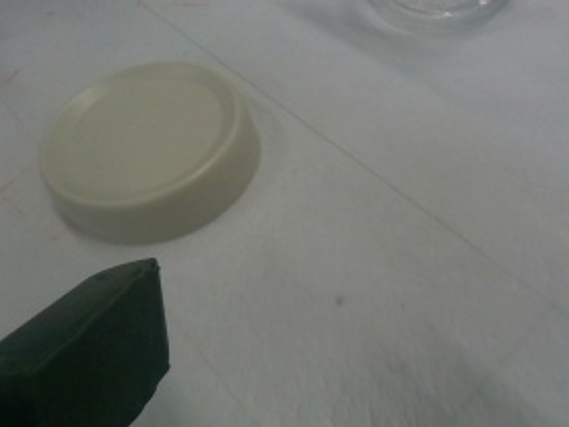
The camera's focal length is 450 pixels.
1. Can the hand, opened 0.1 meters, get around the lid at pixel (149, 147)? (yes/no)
Yes.
